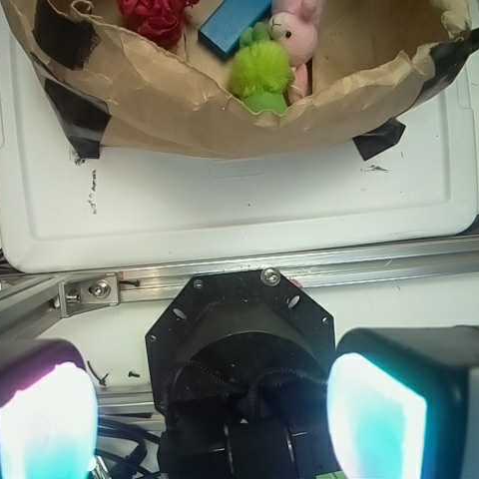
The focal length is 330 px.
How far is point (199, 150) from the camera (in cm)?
20.1
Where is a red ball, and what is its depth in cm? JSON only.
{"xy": [151, 15], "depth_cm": 24.7}
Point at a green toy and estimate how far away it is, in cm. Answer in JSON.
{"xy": [258, 69], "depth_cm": 24.3}
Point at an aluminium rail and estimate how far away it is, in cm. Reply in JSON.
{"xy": [296, 272], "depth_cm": 29.1}
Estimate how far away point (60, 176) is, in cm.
30.2
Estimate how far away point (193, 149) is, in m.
0.202
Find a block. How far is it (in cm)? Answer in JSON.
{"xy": [234, 21], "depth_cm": 26.2}
